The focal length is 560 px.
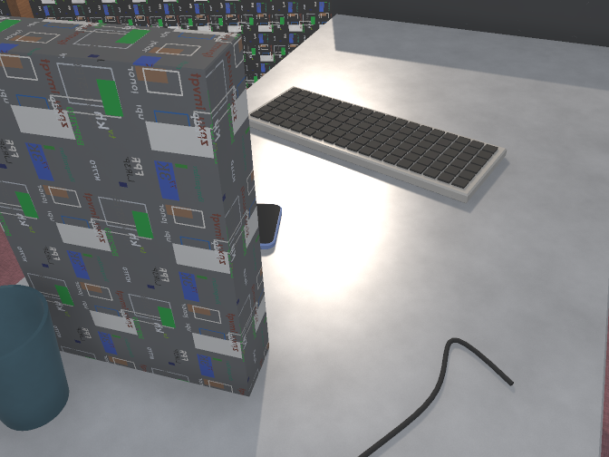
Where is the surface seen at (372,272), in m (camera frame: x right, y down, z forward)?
(0.072, 0.047, 0.589)

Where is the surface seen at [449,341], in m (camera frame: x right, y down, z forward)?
(0.132, 0.103, 0.511)

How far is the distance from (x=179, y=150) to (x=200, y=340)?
0.178 metres

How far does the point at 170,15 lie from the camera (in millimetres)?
2710

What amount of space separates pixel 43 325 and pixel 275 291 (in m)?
0.232

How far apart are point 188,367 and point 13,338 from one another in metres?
0.150

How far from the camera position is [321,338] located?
521 mm

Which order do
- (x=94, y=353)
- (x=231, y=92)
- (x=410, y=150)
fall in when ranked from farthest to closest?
(x=410, y=150), (x=94, y=353), (x=231, y=92)

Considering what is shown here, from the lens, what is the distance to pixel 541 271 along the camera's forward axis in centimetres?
58.6

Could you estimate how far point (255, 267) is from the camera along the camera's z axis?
1.408 feet

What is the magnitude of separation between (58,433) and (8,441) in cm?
3.9

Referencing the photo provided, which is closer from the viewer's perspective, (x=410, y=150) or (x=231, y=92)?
(x=231, y=92)

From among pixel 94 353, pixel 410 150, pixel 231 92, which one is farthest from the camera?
pixel 410 150

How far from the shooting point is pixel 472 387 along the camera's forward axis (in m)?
0.478

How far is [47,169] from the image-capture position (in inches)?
14.39

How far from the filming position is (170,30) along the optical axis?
33.5cm

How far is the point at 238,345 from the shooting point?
43.1cm

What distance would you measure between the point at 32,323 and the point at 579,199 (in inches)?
24.18

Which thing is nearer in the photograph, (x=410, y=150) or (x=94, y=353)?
(x=94, y=353)

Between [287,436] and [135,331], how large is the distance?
5.96 inches

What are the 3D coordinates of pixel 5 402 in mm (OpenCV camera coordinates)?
(-227, 132, 415)

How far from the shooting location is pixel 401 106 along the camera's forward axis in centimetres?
87.9
